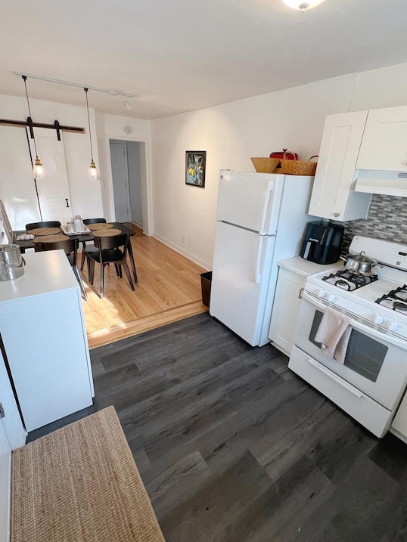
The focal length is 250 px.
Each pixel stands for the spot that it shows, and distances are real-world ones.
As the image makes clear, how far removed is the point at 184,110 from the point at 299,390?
4.01m

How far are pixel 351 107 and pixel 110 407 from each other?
3054 millimetres

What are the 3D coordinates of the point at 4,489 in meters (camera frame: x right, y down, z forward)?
(-1.00, 1.09, 1.34)

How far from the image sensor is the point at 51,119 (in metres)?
3.82

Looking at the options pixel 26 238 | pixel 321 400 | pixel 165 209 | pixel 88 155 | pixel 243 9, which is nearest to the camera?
pixel 243 9

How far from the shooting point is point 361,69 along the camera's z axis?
6.26 feet

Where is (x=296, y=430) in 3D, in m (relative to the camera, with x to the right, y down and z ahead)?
(0.64, 1.10, 1.83)

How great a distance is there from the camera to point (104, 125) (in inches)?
177

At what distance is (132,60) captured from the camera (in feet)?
6.40

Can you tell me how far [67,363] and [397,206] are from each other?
8.78ft

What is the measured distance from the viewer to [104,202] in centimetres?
508

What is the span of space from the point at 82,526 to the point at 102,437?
440mm

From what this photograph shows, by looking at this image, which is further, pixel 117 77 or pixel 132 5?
pixel 117 77

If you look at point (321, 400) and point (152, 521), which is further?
point (321, 400)

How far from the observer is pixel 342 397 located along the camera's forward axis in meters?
1.92

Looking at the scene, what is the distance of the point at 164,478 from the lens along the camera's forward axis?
1535 millimetres

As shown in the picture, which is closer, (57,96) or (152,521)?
(152,521)

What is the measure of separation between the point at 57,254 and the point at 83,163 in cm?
294

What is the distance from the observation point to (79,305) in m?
1.63

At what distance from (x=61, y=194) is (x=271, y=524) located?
4.72m

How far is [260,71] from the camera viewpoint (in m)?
2.06

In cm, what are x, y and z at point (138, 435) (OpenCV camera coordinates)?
(-43, 108, 175)

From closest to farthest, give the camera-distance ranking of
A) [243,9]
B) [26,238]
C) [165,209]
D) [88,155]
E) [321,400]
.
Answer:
[243,9] → [321,400] → [26,238] → [88,155] → [165,209]
